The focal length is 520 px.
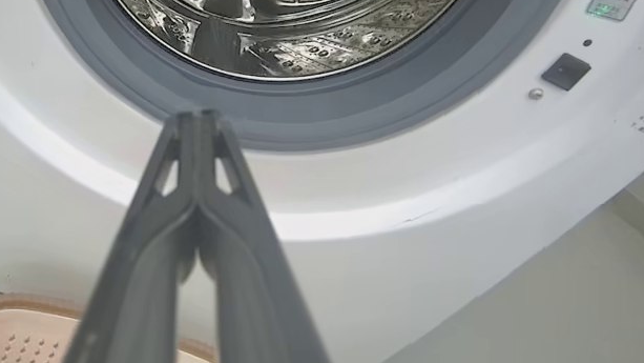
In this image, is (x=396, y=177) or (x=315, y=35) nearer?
(x=396, y=177)

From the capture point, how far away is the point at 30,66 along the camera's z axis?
342 mm

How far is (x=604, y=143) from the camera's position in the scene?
1.303ft

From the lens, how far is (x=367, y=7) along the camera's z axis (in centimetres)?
73.1

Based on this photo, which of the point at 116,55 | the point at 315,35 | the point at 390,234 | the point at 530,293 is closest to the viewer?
the point at 116,55

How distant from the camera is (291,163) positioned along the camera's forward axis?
0.425 meters

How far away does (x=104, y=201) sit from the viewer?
0.412 metres

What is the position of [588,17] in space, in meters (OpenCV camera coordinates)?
(0.165, -0.104, 0.351)

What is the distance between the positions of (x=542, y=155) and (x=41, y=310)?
406 mm

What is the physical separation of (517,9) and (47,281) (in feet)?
1.527

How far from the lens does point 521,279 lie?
3.666 ft

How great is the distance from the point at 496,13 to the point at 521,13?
14 mm

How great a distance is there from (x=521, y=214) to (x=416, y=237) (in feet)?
0.259

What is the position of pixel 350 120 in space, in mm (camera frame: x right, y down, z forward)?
(20, -46, 397)

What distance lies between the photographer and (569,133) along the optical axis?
1.313 ft

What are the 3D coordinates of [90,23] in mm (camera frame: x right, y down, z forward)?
(-157, -107, 324)

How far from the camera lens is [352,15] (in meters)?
0.731

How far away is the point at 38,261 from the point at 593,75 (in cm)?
47.8

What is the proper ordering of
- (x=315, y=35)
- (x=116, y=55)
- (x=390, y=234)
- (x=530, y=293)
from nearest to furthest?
(x=116, y=55), (x=390, y=234), (x=315, y=35), (x=530, y=293)

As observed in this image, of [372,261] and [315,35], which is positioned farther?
[315,35]

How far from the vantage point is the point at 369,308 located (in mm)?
528

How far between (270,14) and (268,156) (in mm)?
389

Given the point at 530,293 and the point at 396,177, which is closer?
the point at 396,177
